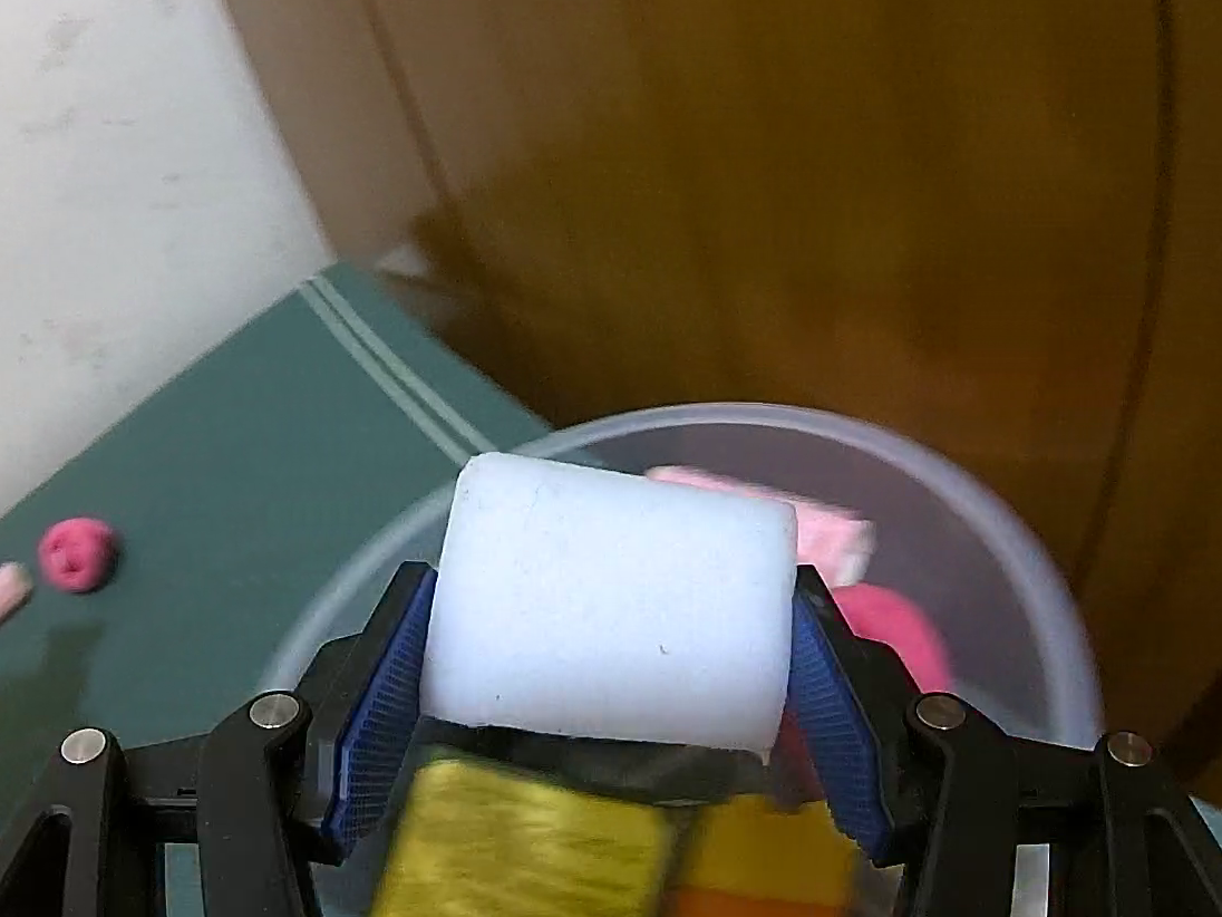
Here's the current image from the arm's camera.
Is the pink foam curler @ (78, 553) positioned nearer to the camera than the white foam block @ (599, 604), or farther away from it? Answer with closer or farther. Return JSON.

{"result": "farther"}

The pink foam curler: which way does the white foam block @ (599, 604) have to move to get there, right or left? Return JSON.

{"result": "left"}

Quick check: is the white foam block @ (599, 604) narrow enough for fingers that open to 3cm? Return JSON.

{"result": false}

